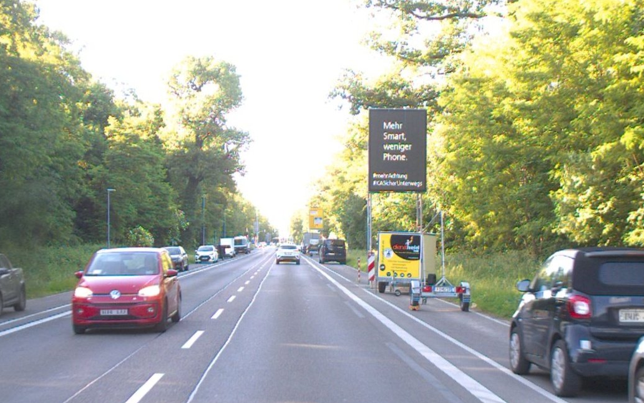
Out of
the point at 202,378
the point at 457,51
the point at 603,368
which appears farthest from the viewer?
the point at 457,51

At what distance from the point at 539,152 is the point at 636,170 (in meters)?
3.64

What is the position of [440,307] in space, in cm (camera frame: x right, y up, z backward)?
(297, -255, -2533)

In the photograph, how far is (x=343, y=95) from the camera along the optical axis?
56193 mm

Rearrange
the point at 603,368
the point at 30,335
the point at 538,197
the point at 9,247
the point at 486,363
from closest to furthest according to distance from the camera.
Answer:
the point at 603,368 < the point at 486,363 < the point at 30,335 < the point at 9,247 < the point at 538,197

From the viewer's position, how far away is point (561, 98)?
115 feet

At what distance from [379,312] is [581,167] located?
40.8 feet

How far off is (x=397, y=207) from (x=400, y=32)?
755 inches

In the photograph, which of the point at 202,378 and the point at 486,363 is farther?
the point at 486,363

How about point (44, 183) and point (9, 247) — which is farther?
point (44, 183)

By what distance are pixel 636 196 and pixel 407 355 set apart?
2484 centimetres

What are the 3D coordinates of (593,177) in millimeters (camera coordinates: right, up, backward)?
(8555, 716, -31983)

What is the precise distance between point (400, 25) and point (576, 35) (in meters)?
22.2

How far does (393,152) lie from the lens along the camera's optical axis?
1554 inches

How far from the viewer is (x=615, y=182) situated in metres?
39.1

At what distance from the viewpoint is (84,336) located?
662 inches

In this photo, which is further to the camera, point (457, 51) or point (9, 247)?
point (457, 51)

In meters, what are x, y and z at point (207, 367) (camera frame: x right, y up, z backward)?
(-1.42, -1.95, -12.42)

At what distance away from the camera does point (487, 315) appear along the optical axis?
2336cm

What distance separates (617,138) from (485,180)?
28.7 ft

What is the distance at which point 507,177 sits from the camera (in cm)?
4799

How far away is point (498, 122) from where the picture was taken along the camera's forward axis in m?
40.5

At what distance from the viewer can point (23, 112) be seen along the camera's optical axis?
172 ft
